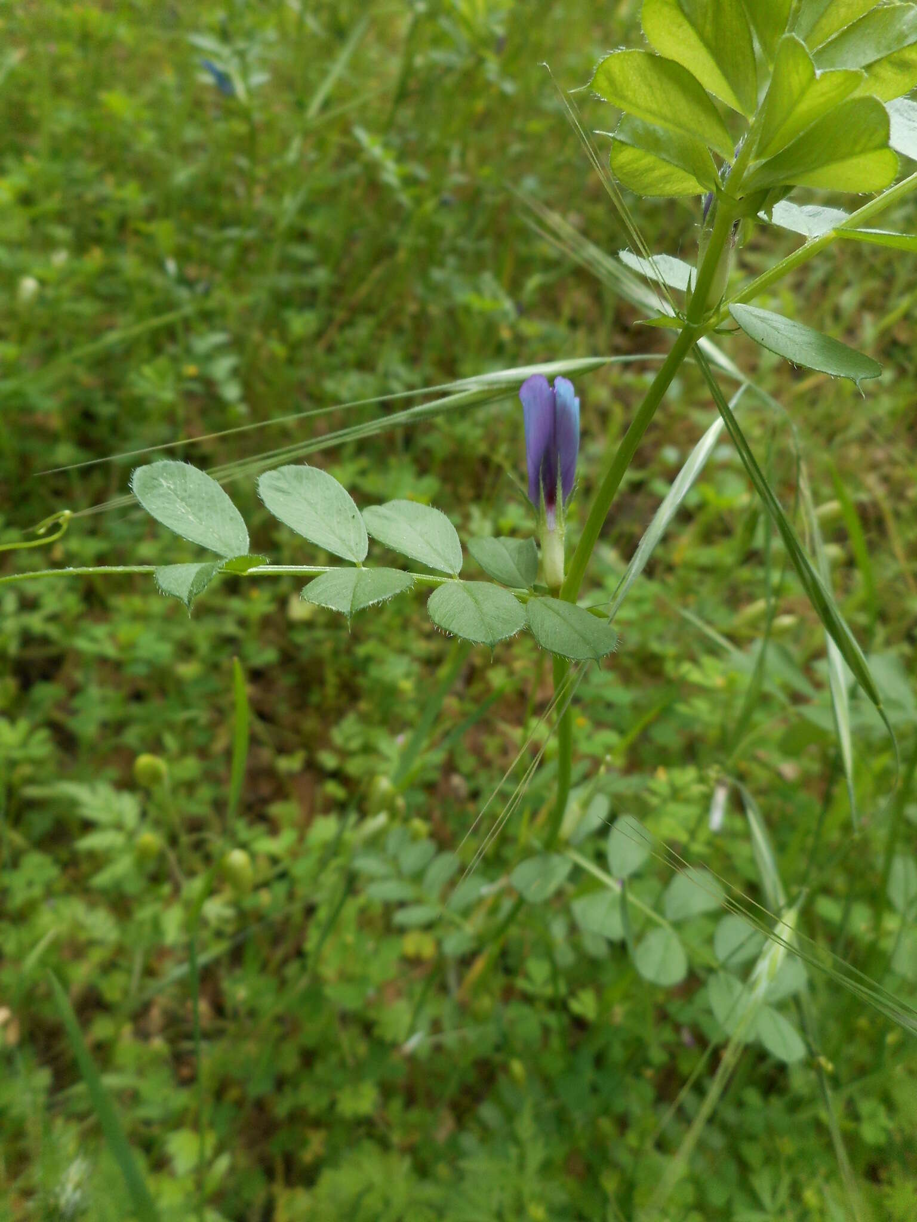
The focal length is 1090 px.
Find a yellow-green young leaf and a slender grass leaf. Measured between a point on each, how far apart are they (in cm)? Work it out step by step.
Yellow-green young leaf: at (835, 153), depth ≈ 9.7 cm
Slender grass leaf: at (801, 557), depth ≈ 11.1 cm
Gap in the image plane ≈ 3.6 cm
Depth gap = 11.1 − 9.7 = 1.4 cm
Straight-line distance = √(gap in the image plane² + depth gap²) = √(3.6² + 1.4²) = 3.9 cm
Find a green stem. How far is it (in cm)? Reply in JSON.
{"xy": [626, 460], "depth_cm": 11.6}
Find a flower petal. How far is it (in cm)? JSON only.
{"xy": [539, 439], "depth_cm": 13.0}
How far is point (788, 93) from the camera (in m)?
0.10
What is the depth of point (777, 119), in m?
0.10
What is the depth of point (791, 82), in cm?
9.5
